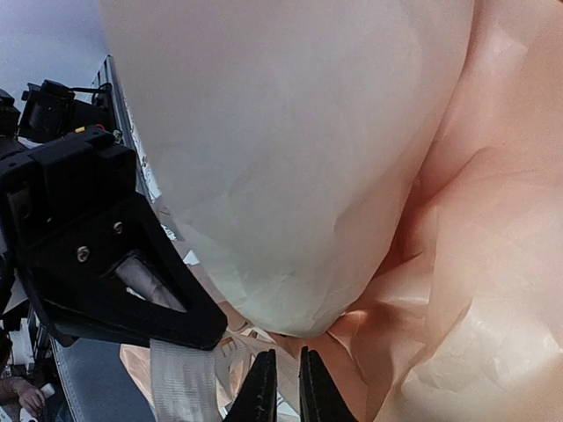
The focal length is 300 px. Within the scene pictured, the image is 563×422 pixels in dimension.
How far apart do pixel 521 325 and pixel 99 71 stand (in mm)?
723

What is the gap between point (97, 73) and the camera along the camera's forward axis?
525mm

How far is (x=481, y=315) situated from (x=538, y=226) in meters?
0.029

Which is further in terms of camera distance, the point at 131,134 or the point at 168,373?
the point at 131,134

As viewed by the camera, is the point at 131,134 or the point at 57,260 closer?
the point at 57,260

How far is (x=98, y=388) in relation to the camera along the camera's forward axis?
13.92 inches

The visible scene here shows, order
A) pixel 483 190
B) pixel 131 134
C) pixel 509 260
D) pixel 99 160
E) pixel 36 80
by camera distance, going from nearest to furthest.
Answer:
pixel 509 260 < pixel 483 190 < pixel 99 160 < pixel 131 134 < pixel 36 80

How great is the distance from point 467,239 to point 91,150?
0.141 m

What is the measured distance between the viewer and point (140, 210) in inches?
4.76

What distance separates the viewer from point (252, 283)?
83mm

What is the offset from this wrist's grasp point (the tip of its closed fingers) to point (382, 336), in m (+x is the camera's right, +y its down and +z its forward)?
(0.038, -0.002, 0.014)

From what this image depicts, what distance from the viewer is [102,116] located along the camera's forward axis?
39.1 cm

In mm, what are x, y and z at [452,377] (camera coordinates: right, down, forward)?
(45, 44, 62)

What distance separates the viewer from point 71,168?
0.322ft

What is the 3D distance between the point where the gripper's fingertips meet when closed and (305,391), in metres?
0.027

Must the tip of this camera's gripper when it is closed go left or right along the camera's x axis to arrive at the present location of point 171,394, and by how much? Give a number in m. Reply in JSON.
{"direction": "left", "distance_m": 0.044}

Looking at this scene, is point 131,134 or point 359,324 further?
point 131,134

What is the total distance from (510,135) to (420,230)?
51 mm

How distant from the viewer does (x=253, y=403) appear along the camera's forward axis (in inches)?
2.47

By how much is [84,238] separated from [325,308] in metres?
0.096

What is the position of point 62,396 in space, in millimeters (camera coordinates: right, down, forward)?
(-596, 503, 545)

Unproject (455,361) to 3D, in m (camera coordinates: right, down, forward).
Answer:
(0.046, 0.040, 0.063)

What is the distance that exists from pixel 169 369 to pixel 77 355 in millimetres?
495

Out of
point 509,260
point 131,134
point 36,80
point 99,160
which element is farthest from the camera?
point 36,80

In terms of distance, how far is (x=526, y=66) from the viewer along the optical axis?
7.7cm

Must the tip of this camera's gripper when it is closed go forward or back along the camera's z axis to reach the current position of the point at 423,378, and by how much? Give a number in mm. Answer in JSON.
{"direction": "back", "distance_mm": 26}

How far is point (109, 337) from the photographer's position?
10.2 centimetres
